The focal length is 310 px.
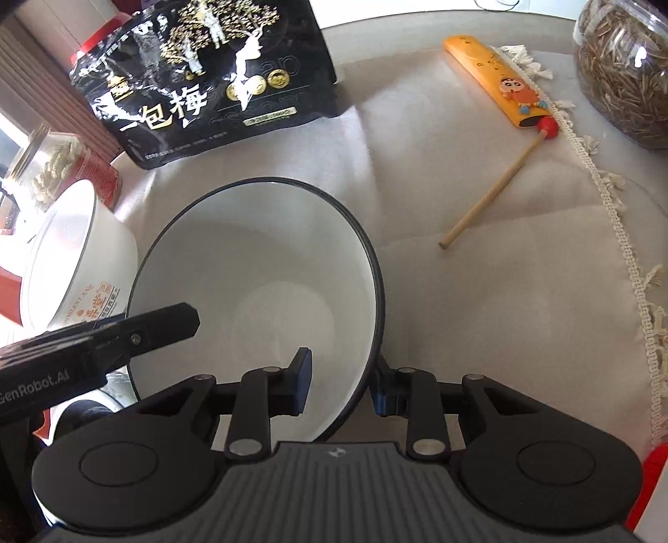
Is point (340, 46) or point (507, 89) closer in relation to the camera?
point (507, 89)

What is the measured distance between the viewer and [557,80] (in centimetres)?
21.9

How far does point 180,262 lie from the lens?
0.150 m

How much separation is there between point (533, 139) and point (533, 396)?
0.200 m

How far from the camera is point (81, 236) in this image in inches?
9.78

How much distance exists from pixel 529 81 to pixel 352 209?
9.07 inches

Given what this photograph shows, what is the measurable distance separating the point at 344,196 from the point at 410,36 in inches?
10.32

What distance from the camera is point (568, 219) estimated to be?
6.89 inches

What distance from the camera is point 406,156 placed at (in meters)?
0.223

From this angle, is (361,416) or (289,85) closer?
(361,416)

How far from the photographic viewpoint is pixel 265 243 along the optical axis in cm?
15.7

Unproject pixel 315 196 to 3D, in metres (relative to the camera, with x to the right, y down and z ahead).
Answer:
(-0.009, -0.037, 0.132)

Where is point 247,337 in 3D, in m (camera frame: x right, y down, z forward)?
(-0.050, 0.031, 0.168)

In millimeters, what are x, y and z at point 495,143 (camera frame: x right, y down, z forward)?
(127, -111, 210)

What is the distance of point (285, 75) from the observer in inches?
8.12

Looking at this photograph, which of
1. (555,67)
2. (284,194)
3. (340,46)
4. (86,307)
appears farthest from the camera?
(340,46)

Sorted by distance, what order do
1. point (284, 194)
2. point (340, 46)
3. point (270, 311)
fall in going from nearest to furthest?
point (284, 194) → point (270, 311) → point (340, 46)

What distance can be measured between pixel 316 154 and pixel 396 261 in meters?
0.117

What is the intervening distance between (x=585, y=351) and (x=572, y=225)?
89mm

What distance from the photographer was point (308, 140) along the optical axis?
251 millimetres

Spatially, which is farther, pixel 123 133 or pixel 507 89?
pixel 123 133

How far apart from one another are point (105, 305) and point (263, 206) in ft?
0.591

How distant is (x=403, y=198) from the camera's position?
211 mm
